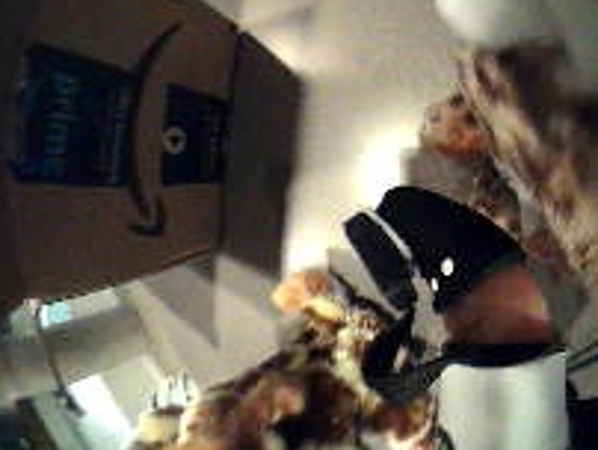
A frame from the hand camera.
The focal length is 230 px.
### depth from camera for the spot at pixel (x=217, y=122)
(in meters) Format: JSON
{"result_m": 0.177}

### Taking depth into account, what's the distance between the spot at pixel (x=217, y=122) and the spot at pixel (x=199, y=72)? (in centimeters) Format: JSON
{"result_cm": 4.6}

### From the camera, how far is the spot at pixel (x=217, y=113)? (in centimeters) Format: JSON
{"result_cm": 17.5}

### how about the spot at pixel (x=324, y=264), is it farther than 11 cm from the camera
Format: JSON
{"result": true}

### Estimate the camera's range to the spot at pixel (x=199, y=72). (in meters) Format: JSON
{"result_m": 0.143}

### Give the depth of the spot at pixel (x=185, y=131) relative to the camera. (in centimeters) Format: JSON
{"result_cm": 14.9}

